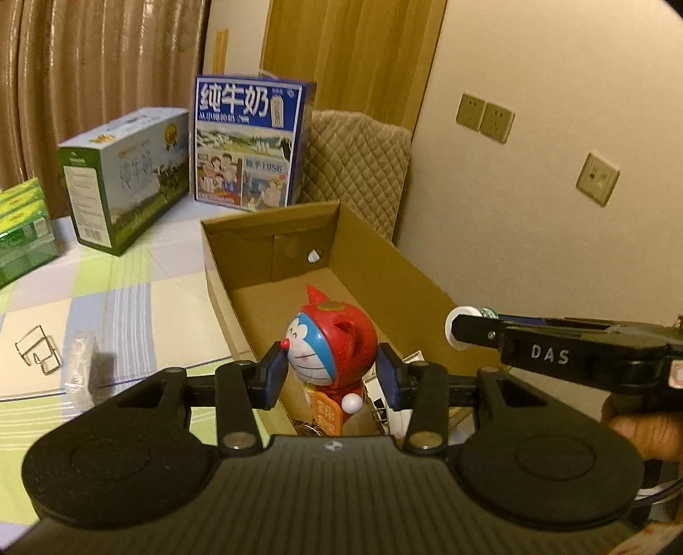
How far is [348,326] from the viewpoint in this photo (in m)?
0.14

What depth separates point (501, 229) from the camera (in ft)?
2.42

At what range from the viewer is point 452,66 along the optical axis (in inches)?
28.17

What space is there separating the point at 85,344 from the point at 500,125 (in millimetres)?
921

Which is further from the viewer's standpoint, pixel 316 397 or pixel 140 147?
pixel 140 147

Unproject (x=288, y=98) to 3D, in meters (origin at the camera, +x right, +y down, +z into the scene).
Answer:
(-0.080, -0.306, 0.504)

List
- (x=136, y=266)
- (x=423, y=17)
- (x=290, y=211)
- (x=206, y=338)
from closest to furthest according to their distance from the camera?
(x=206, y=338), (x=290, y=211), (x=136, y=266), (x=423, y=17)

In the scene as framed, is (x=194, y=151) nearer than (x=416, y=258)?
Yes

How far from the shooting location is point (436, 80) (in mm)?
782

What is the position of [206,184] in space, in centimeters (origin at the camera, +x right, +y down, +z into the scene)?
(-27.3, -18.8, 63.1)

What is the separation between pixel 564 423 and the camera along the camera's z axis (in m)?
0.06

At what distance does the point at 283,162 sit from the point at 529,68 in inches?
24.64

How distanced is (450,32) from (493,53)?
0.17 meters

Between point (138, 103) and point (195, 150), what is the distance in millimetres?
851

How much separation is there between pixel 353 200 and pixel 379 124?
0.22 metres

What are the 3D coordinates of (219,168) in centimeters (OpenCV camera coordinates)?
(-23.4, -21.3, 60.5)

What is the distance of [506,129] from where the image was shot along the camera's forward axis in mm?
651

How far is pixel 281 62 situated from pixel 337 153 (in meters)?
0.26

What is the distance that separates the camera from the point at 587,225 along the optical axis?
1.738ft

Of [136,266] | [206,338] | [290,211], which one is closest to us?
[206,338]

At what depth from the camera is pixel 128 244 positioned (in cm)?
49.6

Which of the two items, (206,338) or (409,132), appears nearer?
(206,338)

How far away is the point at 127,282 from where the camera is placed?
0.44 m
